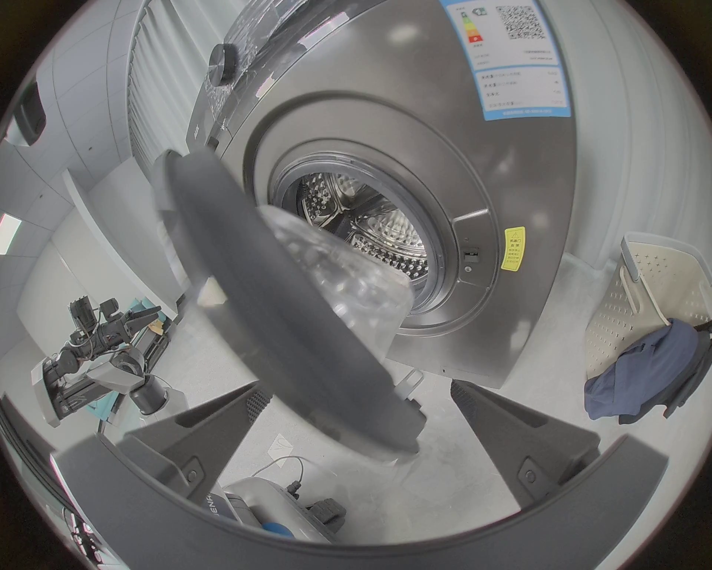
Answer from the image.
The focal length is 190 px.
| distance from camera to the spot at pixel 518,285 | 189 mm |
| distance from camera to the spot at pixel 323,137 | 183 mm |
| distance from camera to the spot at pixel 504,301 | 217 mm |
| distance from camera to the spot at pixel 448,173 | 151 mm |
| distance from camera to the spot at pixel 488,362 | 347 mm |
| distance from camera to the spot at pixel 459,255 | 214 mm |
